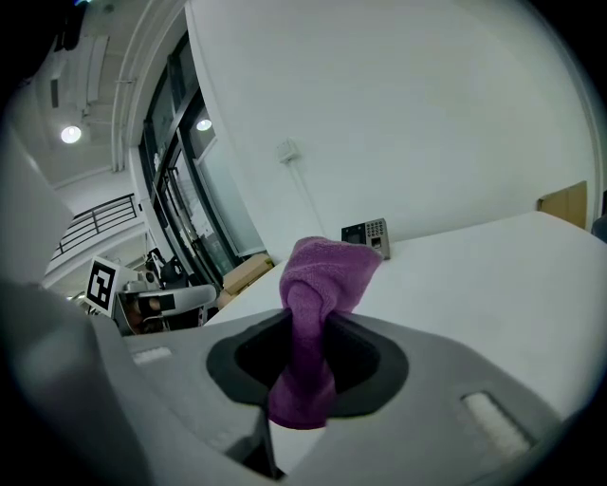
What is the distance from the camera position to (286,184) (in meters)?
0.65

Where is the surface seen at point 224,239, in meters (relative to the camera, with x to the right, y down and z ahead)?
(-0.925, -0.019, 1.519)

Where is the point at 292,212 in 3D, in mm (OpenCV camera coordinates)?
(-61, -144, 694)

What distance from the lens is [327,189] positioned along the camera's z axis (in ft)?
1.92

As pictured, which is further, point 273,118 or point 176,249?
point 176,249

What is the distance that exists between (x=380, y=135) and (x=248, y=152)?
63.6 centimetres

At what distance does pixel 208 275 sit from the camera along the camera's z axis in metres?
2.09

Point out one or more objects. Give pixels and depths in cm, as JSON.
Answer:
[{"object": "cloth", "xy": [322, 276], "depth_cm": 9.9}]

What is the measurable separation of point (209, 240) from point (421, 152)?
224.4cm

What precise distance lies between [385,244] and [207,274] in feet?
8.46

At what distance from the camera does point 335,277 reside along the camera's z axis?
0.10 metres

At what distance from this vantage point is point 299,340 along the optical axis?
91 mm

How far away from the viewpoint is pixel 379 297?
28.4 cm

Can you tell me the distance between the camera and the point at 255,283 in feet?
2.16

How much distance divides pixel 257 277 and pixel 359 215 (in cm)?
59.1

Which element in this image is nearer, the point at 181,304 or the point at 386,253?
the point at 181,304

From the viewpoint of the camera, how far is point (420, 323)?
0.600ft

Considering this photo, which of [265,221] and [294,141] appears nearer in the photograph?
[294,141]
